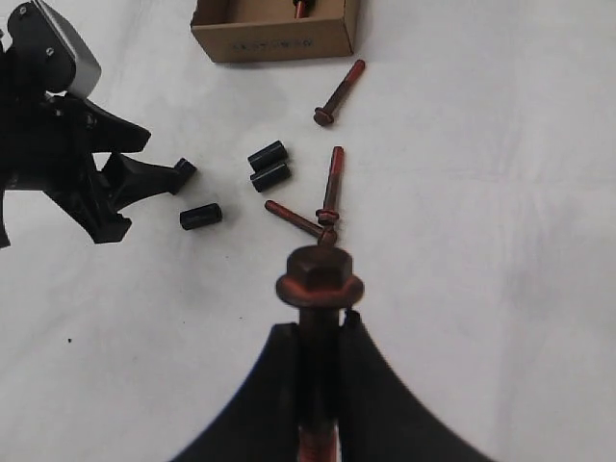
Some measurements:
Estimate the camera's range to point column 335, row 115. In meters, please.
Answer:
0.452 meters.
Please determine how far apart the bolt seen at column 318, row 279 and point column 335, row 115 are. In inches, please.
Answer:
Best guess: 14.5 inches.
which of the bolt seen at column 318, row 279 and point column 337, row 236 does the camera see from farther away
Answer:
Point column 337, row 236, it's more distant.
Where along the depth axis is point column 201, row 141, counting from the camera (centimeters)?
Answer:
About 47.7 centimeters.
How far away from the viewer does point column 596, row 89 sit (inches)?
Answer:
15.7 inches, roughly.
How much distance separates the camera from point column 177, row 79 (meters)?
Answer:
0.516 meters from the camera.
